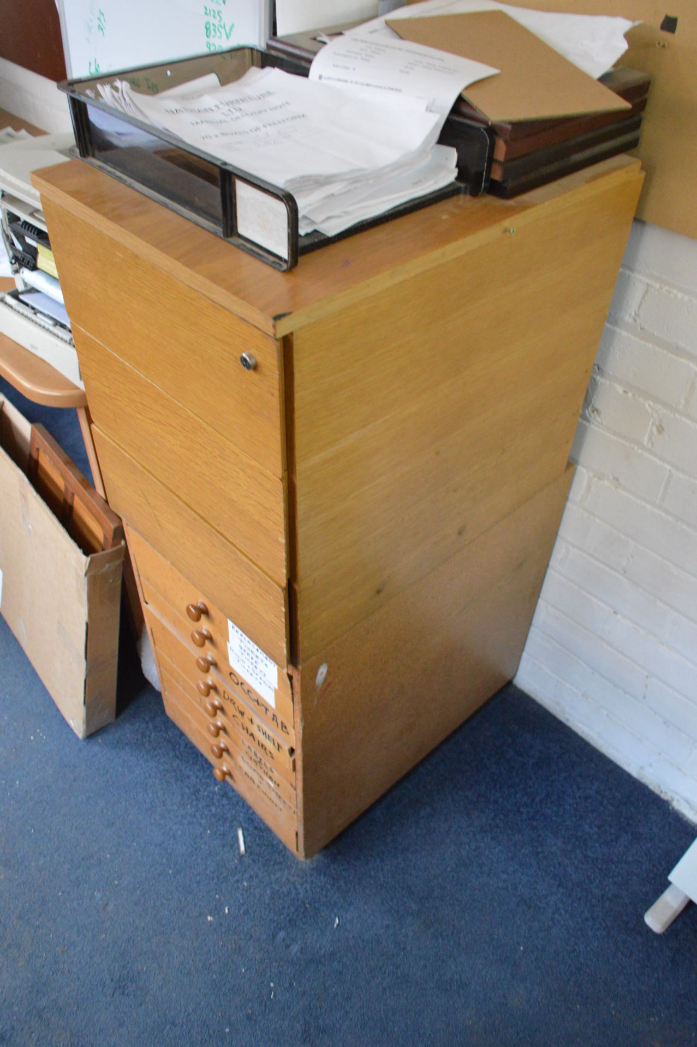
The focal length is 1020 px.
At what distance from the camera does the spot at <135, 237> appear?
Answer:
849 millimetres.
At what distance from the camera does the stacked paper document @ <322, 132> appear?
Answer:
893 millimetres.
At what distance from the camera does the spot at <422, 211> appear?
Answer:
896 millimetres.
